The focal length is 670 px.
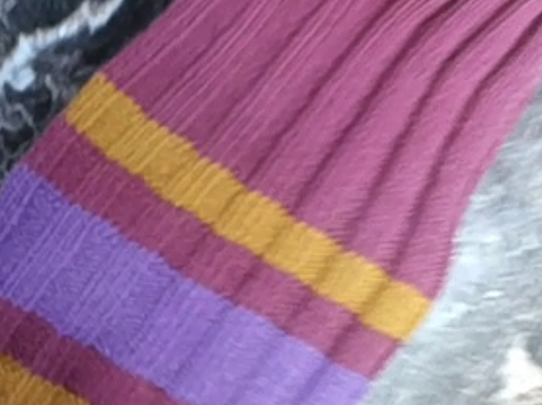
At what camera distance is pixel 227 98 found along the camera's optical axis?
0.388 ft

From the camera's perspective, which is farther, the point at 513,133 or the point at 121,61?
the point at 513,133

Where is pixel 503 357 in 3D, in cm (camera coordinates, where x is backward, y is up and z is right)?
(-15.3, -3.7, 5.7)

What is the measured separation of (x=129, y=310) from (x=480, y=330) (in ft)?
0.264

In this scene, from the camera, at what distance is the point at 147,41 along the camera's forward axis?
0.372 feet

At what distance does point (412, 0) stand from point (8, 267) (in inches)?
3.60

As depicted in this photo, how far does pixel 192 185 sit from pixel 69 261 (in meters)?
0.026

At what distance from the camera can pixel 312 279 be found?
0.127 m

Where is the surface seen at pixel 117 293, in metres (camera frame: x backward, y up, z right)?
(-0.118, -0.017, -0.027)

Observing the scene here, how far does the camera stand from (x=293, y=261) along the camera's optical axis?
0.126m

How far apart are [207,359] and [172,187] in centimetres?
3.4

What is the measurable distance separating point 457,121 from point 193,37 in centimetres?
5.6

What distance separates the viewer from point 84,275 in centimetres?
11.6

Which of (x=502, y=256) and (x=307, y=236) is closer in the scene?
(x=307, y=236)

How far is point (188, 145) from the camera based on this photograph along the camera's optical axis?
11.8 cm

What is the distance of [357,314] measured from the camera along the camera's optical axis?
0.429 feet

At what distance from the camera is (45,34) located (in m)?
0.112

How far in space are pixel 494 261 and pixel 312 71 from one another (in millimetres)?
62

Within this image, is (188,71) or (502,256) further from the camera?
(502,256)

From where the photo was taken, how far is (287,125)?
12.2 centimetres

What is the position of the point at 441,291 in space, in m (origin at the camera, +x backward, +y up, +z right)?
(-0.144, -0.019, 0.038)
